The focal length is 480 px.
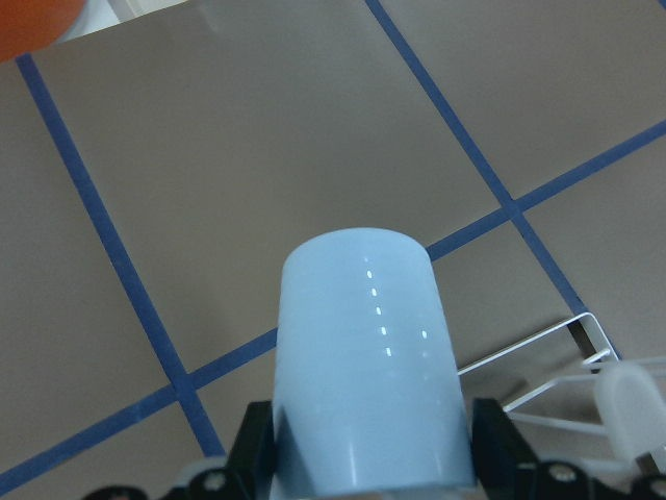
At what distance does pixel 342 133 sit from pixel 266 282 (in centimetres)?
11.5

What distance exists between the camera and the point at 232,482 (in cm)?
10.8

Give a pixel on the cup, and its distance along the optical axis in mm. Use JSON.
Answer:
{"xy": [365, 353], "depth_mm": 139}

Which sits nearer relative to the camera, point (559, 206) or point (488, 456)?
point (488, 456)

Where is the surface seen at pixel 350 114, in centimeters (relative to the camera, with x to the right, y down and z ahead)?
(1.0, -9.4, 33.4)

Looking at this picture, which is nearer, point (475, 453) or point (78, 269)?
point (475, 453)

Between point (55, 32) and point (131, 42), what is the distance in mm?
105

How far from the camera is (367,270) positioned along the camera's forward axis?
0.16 meters

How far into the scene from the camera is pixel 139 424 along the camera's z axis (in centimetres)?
26.1

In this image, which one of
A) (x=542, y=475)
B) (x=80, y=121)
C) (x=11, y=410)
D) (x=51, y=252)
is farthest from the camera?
(x=80, y=121)

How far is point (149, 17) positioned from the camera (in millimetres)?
335

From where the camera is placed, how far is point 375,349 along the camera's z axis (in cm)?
14.0

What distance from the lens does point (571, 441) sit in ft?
0.94

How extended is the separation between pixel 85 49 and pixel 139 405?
0.765 feet

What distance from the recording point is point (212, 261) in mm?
292

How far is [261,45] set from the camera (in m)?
0.34

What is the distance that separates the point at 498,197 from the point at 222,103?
197 mm

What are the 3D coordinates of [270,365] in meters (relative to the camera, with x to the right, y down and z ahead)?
(-0.037, 0.066, 0.279)
